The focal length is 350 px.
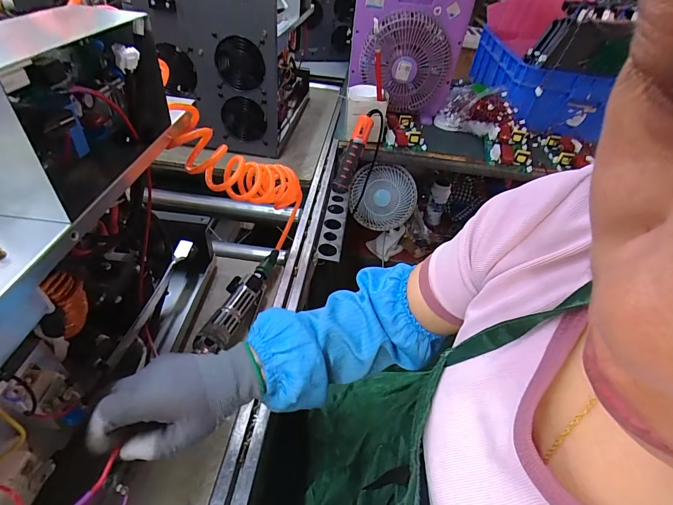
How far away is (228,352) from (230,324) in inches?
6.19

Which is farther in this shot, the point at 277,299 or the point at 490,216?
the point at 277,299

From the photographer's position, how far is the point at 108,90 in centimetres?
31.8

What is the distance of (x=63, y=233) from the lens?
260mm

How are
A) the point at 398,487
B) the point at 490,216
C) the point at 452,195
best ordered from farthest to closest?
1. the point at 452,195
2. the point at 398,487
3. the point at 490,216

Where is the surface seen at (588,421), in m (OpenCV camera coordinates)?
(0.132, 0.088, 0.184)

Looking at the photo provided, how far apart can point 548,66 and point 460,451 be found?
0.998 metres

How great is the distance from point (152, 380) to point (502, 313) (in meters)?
0.279

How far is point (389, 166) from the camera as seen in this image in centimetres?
106.5

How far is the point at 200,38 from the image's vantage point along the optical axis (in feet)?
2.382

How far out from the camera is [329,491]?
0.514 metres

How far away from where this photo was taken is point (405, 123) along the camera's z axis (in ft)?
3.387

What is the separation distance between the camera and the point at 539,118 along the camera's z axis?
1.024 m

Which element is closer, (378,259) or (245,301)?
(245,301)

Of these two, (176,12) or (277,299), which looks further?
(176,12)

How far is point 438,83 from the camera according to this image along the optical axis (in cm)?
102.9

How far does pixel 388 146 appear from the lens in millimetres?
958

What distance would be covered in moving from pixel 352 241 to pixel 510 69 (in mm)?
703

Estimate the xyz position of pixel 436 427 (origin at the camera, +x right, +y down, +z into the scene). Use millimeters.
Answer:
(75, 132, 266)

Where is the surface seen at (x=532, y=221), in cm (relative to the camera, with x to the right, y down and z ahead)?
(13.3, -2.1, 24.0)

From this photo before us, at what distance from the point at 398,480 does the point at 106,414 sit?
0.308m

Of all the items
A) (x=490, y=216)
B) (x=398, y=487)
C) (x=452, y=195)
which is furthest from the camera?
(x=452, y=195)

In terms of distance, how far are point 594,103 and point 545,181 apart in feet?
3.272
